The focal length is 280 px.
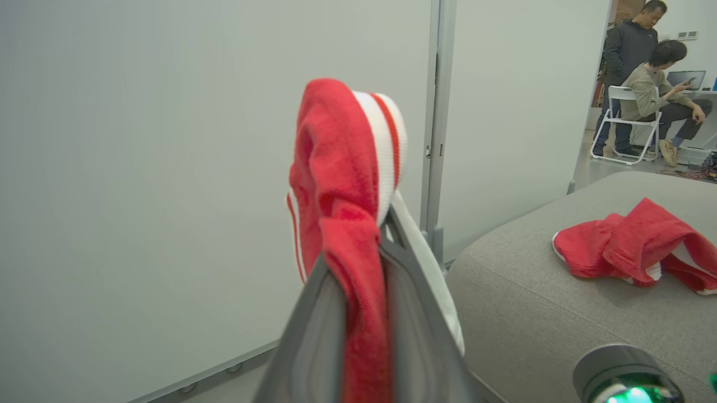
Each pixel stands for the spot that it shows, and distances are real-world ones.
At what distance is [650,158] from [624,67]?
0.884 m

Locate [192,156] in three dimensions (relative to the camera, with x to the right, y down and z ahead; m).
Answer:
(-0.276, -0.059, 0.447)

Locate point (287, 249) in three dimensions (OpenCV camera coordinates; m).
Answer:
(-0.156, 0.125, 0.596)

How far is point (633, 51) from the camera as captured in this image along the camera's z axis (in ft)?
7.145

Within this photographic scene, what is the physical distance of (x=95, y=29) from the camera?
336mm

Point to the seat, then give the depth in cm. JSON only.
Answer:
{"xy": [532, 313], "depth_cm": 42.1}

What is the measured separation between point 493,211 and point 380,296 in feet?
3.457

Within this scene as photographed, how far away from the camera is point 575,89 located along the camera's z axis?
106.9cm

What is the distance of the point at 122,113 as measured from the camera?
1.247 ft

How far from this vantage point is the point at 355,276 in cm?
6.8

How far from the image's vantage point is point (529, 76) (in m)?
0.882

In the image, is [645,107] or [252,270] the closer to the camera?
[252,270]

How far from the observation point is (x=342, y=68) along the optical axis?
544mm

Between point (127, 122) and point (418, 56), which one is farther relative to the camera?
point (418, 56)

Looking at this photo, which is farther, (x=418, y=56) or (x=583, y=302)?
(x=418, y=56)

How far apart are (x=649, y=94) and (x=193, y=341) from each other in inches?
130.52

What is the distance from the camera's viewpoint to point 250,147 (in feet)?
1.618

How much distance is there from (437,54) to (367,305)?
29.18 inches
